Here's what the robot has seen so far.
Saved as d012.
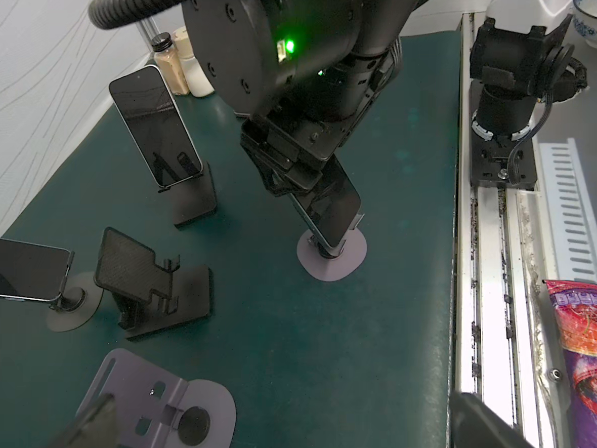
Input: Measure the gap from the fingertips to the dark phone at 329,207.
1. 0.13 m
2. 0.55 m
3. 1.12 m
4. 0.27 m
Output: 4
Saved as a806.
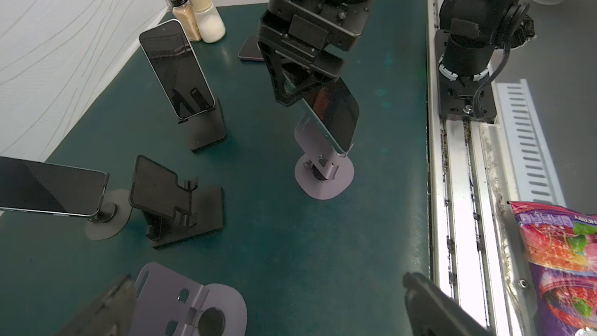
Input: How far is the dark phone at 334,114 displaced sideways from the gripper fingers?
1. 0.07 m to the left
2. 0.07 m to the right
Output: 2
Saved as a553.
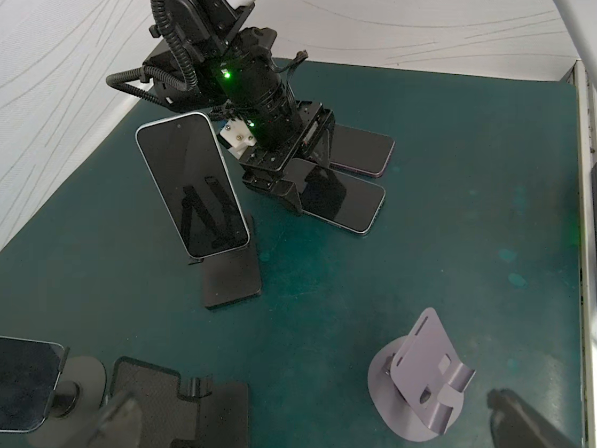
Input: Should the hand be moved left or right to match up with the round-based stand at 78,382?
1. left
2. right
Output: 1
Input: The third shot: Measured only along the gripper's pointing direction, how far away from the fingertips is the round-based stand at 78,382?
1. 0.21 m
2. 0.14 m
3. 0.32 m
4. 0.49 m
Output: 1
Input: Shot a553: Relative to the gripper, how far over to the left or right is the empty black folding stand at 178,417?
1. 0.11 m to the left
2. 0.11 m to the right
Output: 1
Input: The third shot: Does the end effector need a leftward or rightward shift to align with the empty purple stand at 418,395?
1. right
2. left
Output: 1
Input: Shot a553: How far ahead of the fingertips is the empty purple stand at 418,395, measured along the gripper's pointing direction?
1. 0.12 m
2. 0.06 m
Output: 1
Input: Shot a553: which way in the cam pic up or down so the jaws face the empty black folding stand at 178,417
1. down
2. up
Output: 1
